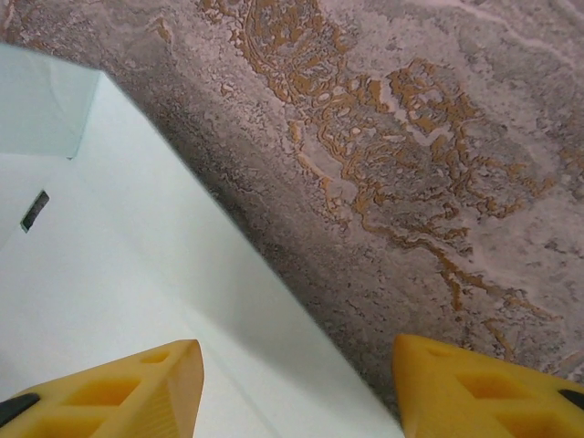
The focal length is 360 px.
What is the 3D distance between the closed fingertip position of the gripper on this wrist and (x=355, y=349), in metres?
0.023

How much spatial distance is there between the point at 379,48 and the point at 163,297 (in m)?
0.103

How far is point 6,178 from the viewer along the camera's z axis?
0.136 m

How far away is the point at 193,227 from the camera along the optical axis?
0.113m

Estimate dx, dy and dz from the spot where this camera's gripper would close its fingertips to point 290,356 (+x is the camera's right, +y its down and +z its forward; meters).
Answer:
(-0.002, 0.006, 0.013)

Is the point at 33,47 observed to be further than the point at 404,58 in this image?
Yes

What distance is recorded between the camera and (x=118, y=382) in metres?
0.072

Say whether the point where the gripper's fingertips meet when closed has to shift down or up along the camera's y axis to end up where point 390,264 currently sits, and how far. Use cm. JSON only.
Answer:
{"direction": "up", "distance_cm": 2.3}

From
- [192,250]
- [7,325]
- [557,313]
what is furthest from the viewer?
[7,325]

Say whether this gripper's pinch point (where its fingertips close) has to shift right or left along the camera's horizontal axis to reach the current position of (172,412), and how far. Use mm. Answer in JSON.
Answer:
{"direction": "left", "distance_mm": 26}

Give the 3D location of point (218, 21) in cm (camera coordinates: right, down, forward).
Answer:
(-2.4, -6.2, 11.2)

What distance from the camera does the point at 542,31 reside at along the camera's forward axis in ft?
0.286

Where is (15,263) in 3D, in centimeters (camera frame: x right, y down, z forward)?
(-11.4, 1.8, 14.4)

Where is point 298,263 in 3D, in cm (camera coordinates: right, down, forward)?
(0.2, 1.4, 11.1)

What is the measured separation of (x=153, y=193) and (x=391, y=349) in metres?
0.089

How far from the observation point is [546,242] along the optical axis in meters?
0.091

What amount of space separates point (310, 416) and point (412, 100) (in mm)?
96

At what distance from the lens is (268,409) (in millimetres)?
111

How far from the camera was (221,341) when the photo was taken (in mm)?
114

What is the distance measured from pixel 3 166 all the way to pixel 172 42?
83mm

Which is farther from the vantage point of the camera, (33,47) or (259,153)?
(33,47)

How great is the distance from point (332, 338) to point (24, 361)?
0.440 feet

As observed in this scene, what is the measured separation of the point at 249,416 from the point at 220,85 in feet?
0.350

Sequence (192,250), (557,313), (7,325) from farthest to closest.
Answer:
1. (7,325)
2. (192,250)
3. (557,313)

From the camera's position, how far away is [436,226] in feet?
0.322

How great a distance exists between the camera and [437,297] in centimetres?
9.9

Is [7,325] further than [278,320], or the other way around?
[7,325]
